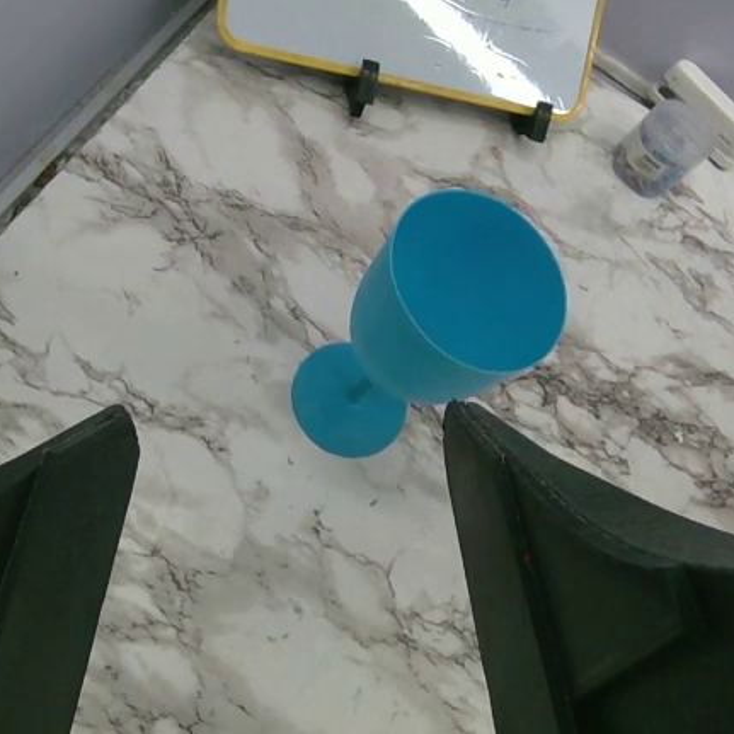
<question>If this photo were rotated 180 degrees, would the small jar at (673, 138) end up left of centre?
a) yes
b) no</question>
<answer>a)</answer>
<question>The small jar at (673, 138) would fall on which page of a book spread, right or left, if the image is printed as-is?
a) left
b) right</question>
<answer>b)</answer>
